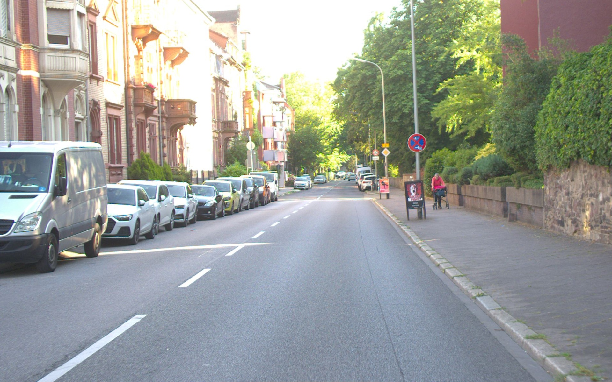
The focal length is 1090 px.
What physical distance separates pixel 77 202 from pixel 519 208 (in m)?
15.8

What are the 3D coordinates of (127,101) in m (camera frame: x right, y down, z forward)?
(-8.20, -3.97, 50.68)

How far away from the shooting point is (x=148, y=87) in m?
53.2

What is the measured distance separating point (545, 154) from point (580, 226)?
17.1ft

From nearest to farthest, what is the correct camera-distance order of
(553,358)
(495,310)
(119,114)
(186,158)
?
(553,358), (495,310), (119,114), (186,158)

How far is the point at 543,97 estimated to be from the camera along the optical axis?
27.4 m

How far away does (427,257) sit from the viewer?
20.0 meters

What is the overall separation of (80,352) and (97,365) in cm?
77

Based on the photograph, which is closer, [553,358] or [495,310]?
[553,358]

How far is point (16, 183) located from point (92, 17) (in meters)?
21.2

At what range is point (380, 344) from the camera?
999 cm

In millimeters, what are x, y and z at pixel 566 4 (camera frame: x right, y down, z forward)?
(7907, -5477, 32887)

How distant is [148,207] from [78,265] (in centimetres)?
632

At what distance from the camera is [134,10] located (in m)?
52.2

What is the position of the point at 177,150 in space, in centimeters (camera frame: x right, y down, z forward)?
(-722, -211, 6246)

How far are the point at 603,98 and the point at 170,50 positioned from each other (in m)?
46.1

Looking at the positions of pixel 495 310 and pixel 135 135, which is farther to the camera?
pixel 135 135

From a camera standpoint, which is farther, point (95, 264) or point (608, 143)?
point (95, 264)

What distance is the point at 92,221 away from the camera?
20994 millimetres

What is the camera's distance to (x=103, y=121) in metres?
46.6

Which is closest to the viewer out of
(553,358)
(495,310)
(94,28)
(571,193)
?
(553,358)

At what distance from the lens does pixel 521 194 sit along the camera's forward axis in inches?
1164

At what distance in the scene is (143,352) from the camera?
9.59m
